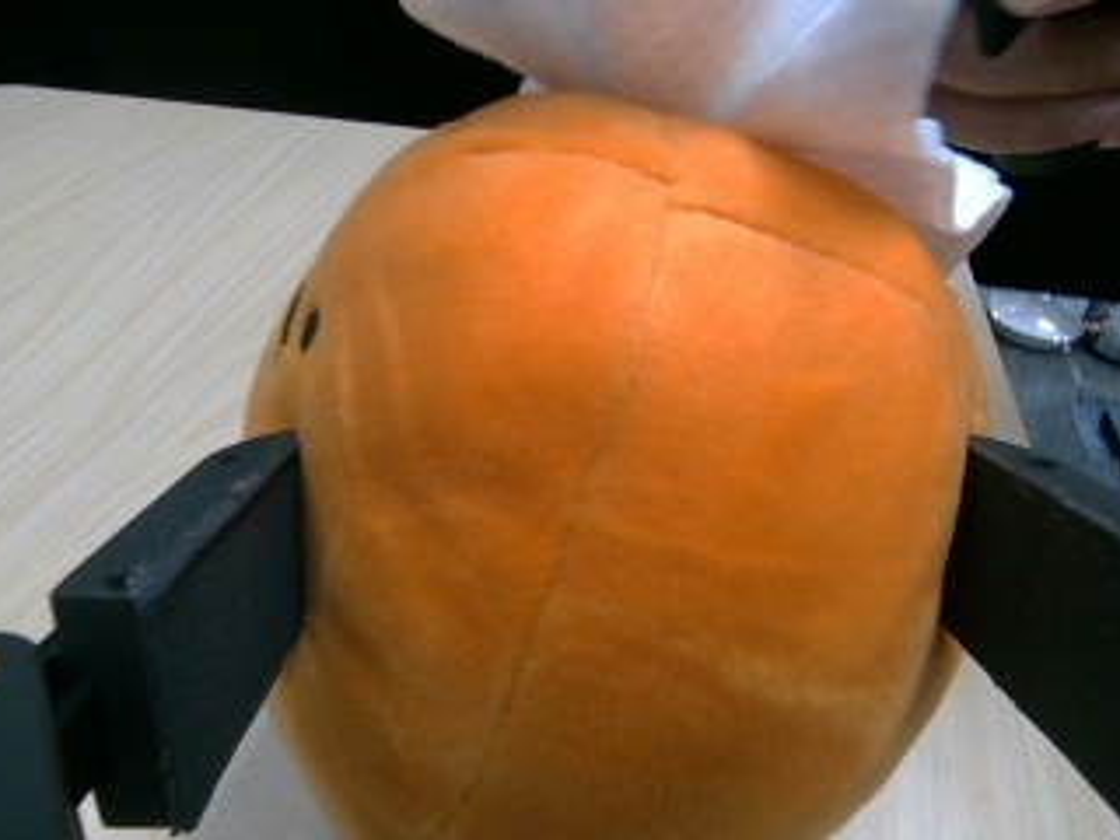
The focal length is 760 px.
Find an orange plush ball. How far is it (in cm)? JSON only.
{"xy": [614, 470], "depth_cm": 6.8}
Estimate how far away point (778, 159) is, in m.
0.08
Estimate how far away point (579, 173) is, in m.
0.07
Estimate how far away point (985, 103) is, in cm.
17.2
